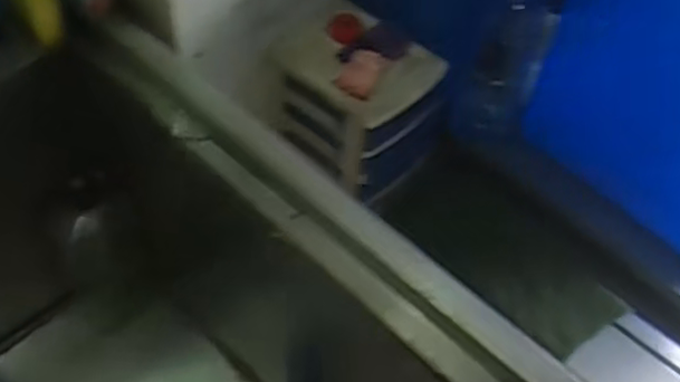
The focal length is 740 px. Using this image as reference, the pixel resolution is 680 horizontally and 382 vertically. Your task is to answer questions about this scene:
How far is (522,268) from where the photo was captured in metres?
0.82

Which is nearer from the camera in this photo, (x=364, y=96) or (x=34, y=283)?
(x=364, y=96)

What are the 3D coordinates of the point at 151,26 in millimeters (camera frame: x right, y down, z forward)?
(-177, -154, 693)

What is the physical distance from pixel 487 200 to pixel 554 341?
185 millimetres

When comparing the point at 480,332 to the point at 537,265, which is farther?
the point at 537,265

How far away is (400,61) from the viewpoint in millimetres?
815

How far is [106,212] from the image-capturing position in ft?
2.69

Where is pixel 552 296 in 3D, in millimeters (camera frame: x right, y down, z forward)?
(231, 115, 804)

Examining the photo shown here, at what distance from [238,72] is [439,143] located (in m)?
0.27

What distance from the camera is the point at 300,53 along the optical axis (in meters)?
0.82

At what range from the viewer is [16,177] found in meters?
0.80

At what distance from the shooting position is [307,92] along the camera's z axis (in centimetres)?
80.8

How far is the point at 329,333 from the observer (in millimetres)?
889

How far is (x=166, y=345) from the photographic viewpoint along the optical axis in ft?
3.23

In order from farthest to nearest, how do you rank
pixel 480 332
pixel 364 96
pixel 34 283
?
1. pixel 34 283
2. pixel 364 96
3. pixel 480 332

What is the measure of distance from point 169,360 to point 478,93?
1.741 feet

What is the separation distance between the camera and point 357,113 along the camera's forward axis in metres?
0.78

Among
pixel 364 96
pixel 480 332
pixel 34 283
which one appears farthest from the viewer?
pixel 34 283

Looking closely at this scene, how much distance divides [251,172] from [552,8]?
41.0 centimetres

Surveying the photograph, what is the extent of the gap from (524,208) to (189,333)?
46.7cm

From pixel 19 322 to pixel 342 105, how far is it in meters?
0.48

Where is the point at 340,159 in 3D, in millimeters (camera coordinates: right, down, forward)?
(0, -36, 844)

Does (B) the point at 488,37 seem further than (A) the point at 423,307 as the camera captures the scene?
Yes
